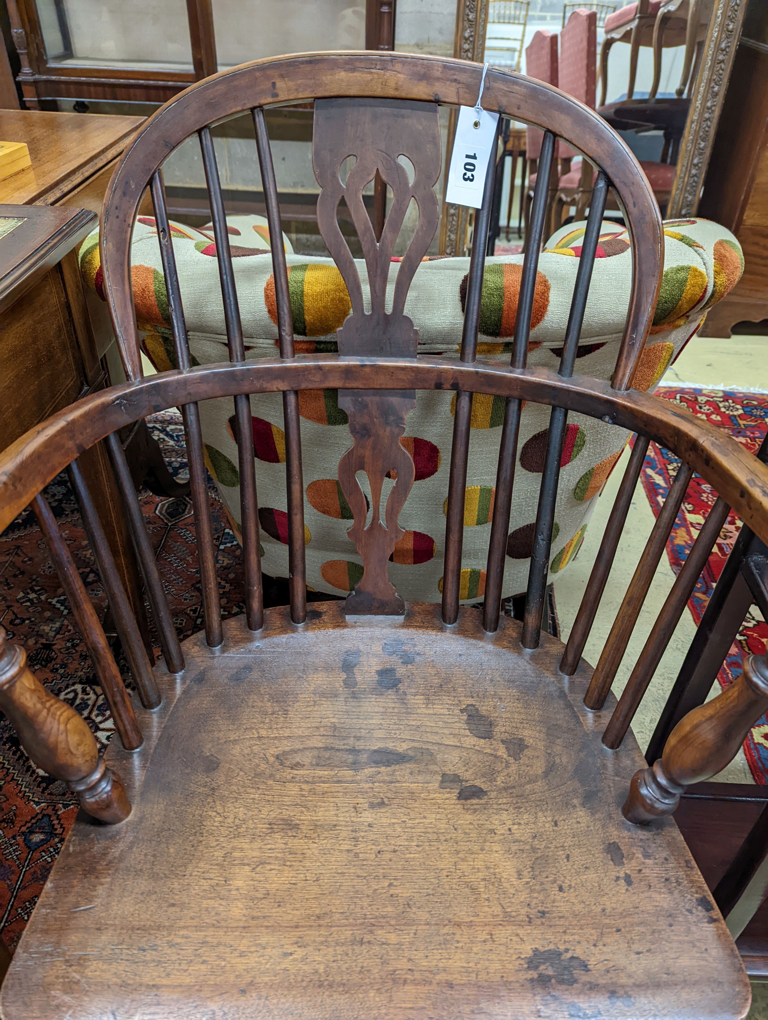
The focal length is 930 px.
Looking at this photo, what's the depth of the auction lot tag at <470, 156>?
77 cm
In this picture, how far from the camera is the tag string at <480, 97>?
75 cm
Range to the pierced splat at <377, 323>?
82 cm
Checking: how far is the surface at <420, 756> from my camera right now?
79 cm
